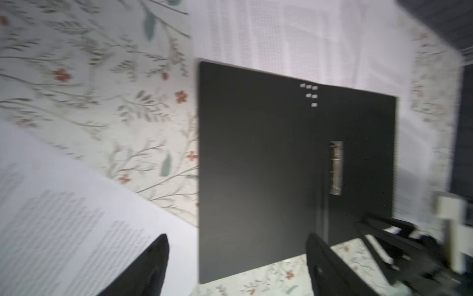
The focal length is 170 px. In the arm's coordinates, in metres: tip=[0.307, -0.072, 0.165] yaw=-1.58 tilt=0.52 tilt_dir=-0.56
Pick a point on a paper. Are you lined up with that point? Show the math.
Paper: pixel (77, 226)
Where the gripper would land: (203, 181)
Gap right in the picture ≈ -0.148 m
Gap up in the picture ≈ -0.038 m
Picture right, in the arm's axes = (cos(yaw), sin(yaw)) = (cos(-1.58), sin(-1.58)) = (-0.009, -1.000)
Picture up, in the arm's axes = (-sin(yaw), cos(yaw)) = (1.000, -0.009)
Move = gap right × picture right + gap up × picture up = -0.148 × (-0.009, -1.000) + (-0.038) × (1.000, -0.009) = (-0.037, 0.148) m
New position = tip + move = (0.307, -0.072) + (-0.037, 0.148) = (0.270, 0.076) m
Distance to move = √((-0.037)² + 0.148²) = 0.153 m
Lined up (within 0.02 m)? 0.153 ≥ 0.02, so no
